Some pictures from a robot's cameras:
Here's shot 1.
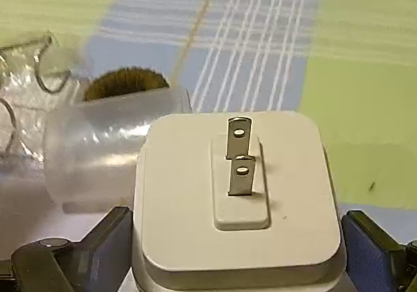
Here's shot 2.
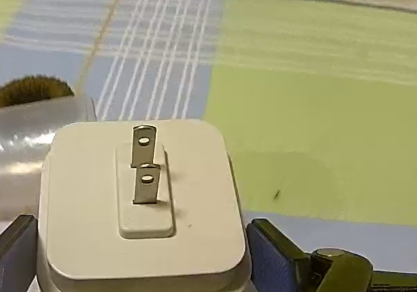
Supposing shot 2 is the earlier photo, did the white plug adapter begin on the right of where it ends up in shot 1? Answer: no
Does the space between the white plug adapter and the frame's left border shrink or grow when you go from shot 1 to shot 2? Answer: shrink
